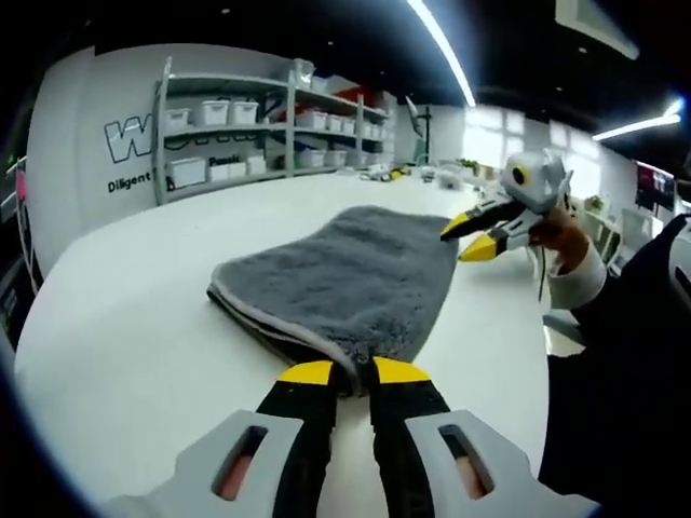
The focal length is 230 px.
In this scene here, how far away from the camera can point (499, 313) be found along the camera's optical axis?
0.199 meters

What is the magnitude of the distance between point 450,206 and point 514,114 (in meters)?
5.641

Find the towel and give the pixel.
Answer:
(346, 275)

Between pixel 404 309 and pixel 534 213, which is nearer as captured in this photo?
pixel 404 309

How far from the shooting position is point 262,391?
12.6 centimetres

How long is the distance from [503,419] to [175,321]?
0.946 ft

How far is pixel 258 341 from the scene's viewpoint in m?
0.168

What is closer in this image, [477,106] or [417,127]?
[417,127]

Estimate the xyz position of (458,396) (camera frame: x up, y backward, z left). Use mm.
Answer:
(-92, -120, -73)

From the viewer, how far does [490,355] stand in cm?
15.0

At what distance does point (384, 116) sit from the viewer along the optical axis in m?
4.008

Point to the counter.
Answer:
(130, 324)

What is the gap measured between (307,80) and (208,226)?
9.318 ft

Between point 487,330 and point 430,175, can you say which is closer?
point 487,330

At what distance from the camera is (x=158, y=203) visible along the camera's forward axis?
5.723 feet

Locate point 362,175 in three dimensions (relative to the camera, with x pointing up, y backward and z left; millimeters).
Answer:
(499, -1305, -74)

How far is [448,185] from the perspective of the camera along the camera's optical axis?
3.700 feet

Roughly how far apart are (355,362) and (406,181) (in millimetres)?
1268

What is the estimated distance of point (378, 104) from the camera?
4273 millimetres
